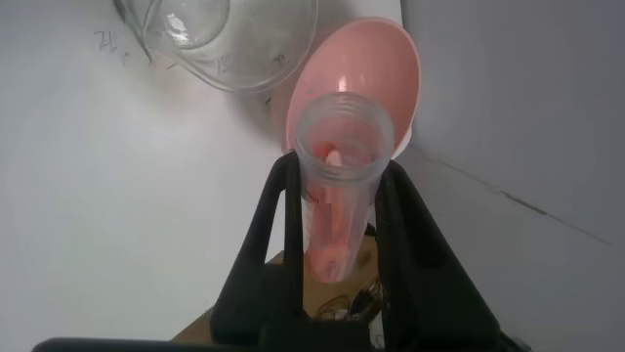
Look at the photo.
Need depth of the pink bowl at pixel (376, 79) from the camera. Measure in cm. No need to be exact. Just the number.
31
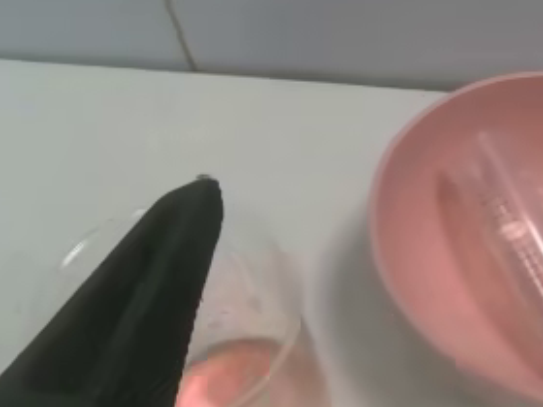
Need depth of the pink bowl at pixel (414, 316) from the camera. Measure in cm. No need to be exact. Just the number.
20
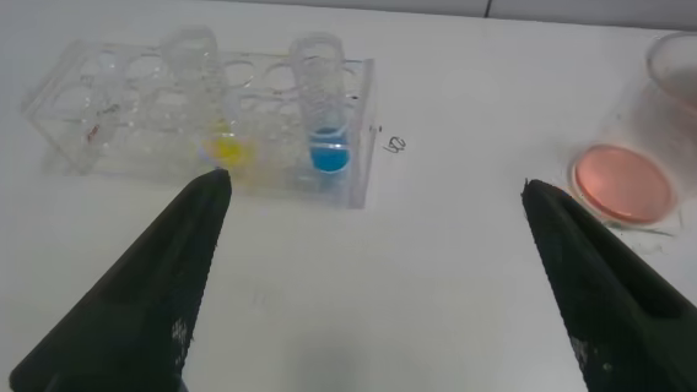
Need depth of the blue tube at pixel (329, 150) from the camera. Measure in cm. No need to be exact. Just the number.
27
